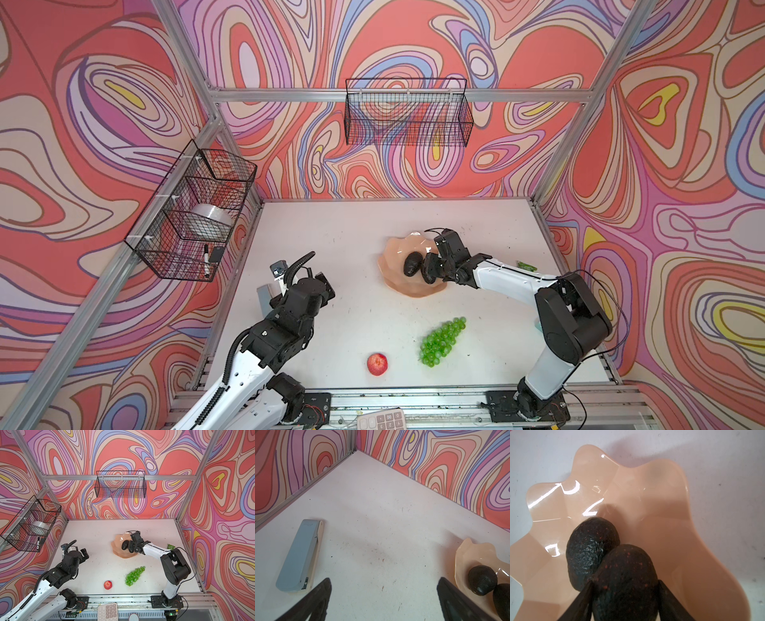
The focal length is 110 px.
### The gripper must shift which way to line up with the glossy peach scalloped bowl located at (641, 504), left or right?
right

### Is the glossy peach scalloped bowl located at (641, 504) still farther away than 4 centimeters along the line the tool tip is pointing? True or false?
true

### In the gripper's frame, what is the left/right and up/down move toward the dark pear-shaped avocado located at (623, 562)? Measure in centimetres. Digits only. Positive means right and up.
0.1, 2.8

